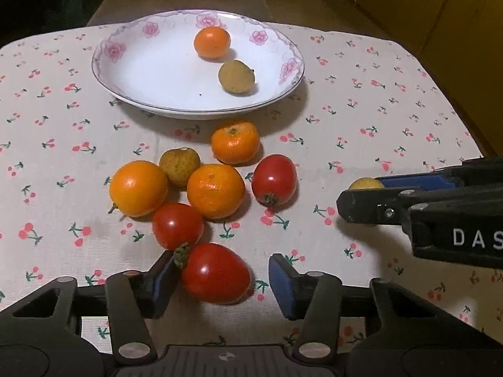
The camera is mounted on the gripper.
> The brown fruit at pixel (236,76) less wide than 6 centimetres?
Yes.
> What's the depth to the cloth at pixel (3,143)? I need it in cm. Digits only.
20.4
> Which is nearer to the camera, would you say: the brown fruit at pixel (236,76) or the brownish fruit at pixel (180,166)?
brownish fruit
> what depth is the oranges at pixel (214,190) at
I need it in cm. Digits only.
17.2
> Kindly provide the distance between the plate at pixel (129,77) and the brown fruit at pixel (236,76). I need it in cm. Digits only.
9.5
